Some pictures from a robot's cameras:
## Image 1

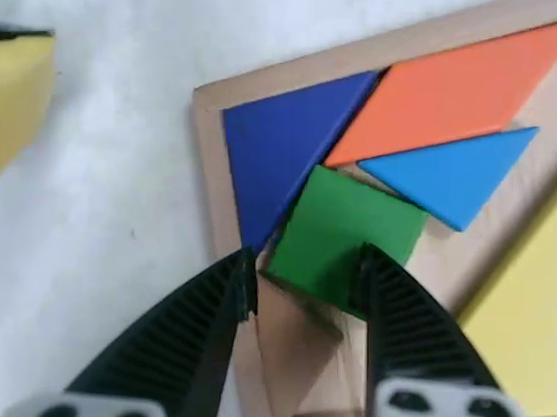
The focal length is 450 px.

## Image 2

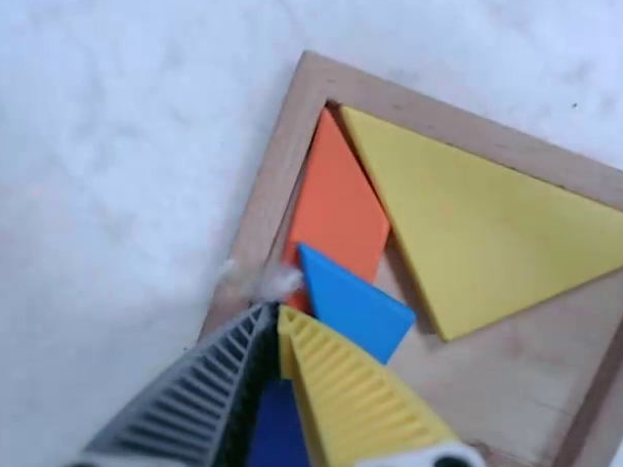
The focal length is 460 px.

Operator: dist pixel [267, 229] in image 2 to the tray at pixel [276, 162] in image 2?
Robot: ~2cm
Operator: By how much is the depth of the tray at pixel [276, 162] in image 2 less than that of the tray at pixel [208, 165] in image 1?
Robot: 4cm
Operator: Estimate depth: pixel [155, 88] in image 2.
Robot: ~12cm
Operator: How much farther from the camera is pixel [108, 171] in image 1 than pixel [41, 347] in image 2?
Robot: 4cm
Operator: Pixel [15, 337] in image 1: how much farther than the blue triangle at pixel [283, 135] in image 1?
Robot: ~3cm
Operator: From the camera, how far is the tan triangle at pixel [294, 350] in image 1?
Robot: ~15cm
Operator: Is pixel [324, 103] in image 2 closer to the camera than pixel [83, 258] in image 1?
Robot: Yep
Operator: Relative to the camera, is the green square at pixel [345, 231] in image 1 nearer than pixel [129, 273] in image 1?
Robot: Yep
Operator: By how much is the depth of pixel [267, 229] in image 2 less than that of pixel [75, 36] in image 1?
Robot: 6cm
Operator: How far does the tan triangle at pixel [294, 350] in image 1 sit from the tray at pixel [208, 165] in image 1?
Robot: ~7cm
